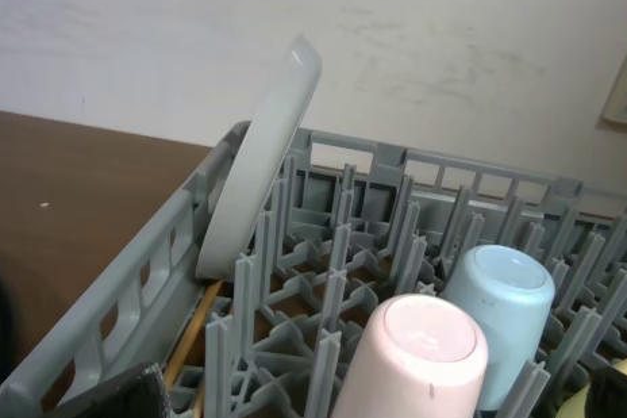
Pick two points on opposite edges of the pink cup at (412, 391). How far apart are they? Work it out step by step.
Physical size ≈ 6.0 cm
Edges: (348, 371), (473, 410)
Size in the image = √((473 - 348)² + (410 - 371)²) = 131 px
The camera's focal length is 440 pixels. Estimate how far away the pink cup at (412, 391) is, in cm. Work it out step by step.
Distance from the camera = focal length × physical size / size in the image = 440 × 6.0 / 131 = 20.2 cm
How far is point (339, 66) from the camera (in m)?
0.555
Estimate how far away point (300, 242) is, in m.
0.408
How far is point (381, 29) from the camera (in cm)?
53.5
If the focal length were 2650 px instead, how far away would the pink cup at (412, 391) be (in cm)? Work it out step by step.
Distance from the camera = focal length × physical size / size in the image = 2650 × 6.0 / 131 = 121.4 cm
